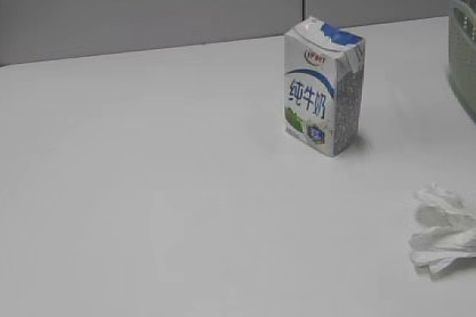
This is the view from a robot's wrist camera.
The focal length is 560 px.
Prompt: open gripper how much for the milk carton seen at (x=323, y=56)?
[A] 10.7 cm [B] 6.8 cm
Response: [B] 6.8 cm

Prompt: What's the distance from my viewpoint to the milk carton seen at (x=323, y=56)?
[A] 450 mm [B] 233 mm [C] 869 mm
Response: [A] 450 mm

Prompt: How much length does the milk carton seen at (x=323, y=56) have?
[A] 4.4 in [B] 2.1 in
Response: [A] 4.4 in

